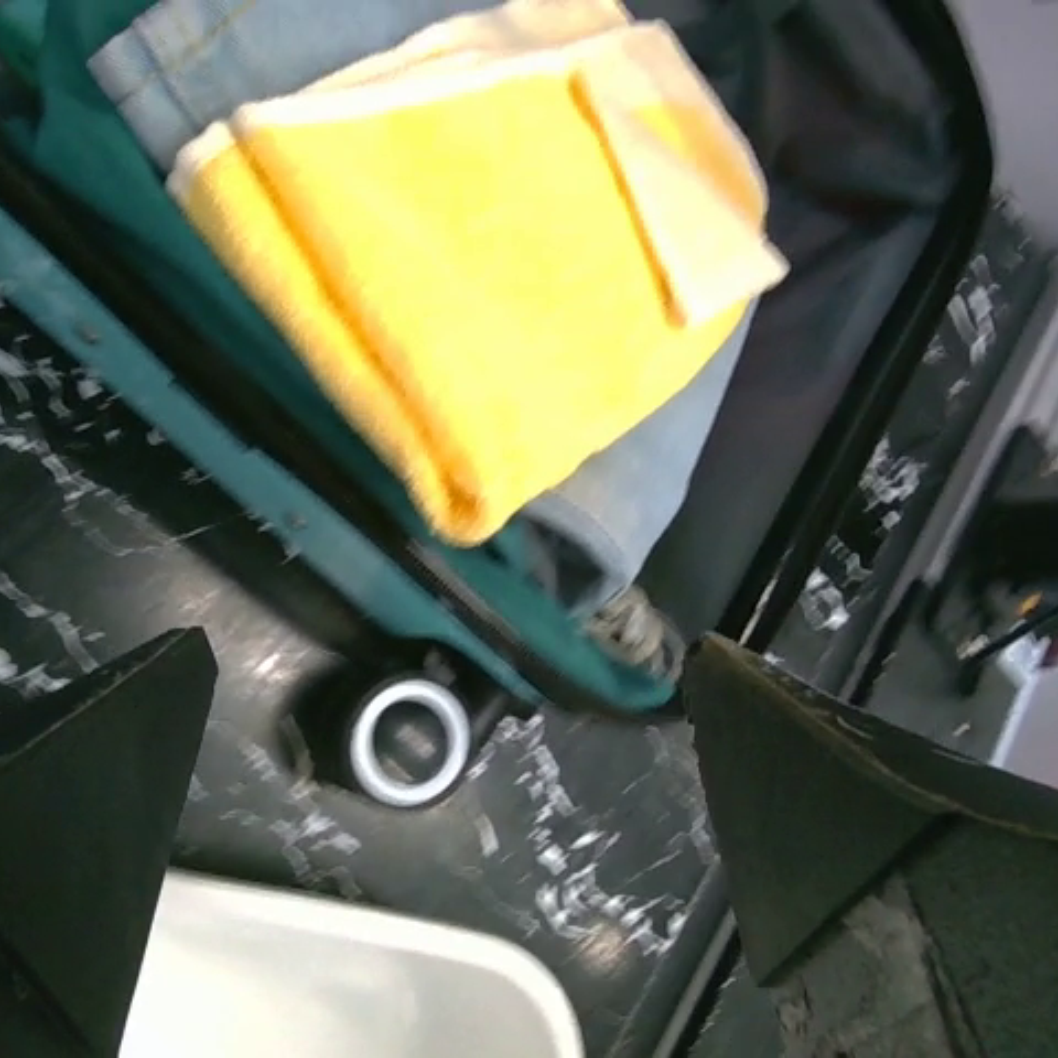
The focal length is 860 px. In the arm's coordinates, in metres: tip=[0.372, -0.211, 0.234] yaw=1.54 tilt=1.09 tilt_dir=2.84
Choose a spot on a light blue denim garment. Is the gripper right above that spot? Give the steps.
Light blue denim garment: pixel (192, 60)
Where the gripper would land: (199, 661)
Error right in the picture ≈ -0.039 m
Error up in the picture ≈ 0.143 m
Picture right, in the arm's axes = (cos(yaw), sin(yaw)) = (cos(1.54), sin(1.54)) = (0.031, 1.000)
Picture up, in the arm's axes = (-sin(yaw), cos(yaw)) = (-1.000, 0.031)
Move = error right × picture right + error up × picture up = -0.039 × (0.031, 1.000) + 0.143 × (-1.000, 0.031) = (-0.144, -0.035) m
New position = tip + move = (0.372, -0.211) + (-0.144, -0.035) = (0.228, -0.246) m
Distance to move = √((-0.144)² + (-0.035)²) = 0.148 m
Lined up (within 0.02 m)? 0.148 ≥ 0.02, so no
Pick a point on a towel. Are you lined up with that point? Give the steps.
Towel: pixel (501, 241)
Where the gripper would land: (199, 661)
Error right in the picture ≈ 0.049 m
Error up in the picture ≈ 0.119 m
Picture right, in the arm's axes = (cos(yaw), sin(yaw)) = (cos(1.54), sin(1.54)) = (0.031, 1.000)
Picture up, in the arm's axes = (-sin(yaw), cos(yaw)) = (-1.000, 0.031)
Move = error right × picture right + error up × picture up = 0.049 × (0.031, 1.000) + 0.119 × (-1.000, 0.031) = (-0.117, 0.053) m
New position = tip + move = (0.372, -0.211) + (-0.117, 0.053) = (0.255, -0.158) m
Distance to move = √((-0.117)² + 0.053²) = 0.128 m
Lined up (within 0.02 m)? 0.128 ≥ 0.02, so no
